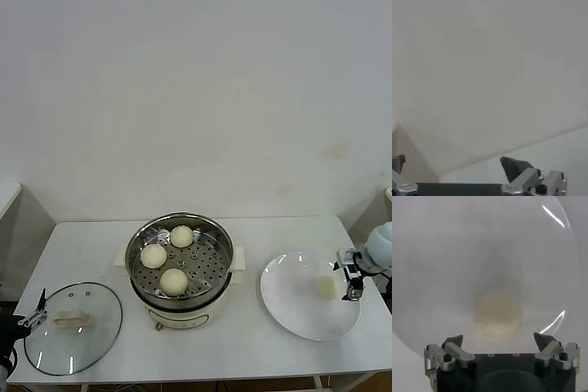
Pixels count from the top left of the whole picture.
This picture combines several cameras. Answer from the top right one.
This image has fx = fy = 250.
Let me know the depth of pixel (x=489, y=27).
Roughly 63.5 centimetres from the viewpoint.
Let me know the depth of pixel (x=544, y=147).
Roughly 68.6 centimetres from the viewpoint.
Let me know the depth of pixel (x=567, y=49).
Roughly 66.2 centimetres from the viewpoint.
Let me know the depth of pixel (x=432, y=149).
Roughly 71.3 centimetres from the viewpoint.
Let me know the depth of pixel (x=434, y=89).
Roughly 66.7 centimetres from the viewpoint.
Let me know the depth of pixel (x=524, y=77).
Roughly 67.4 centimetres from the viewpoint.
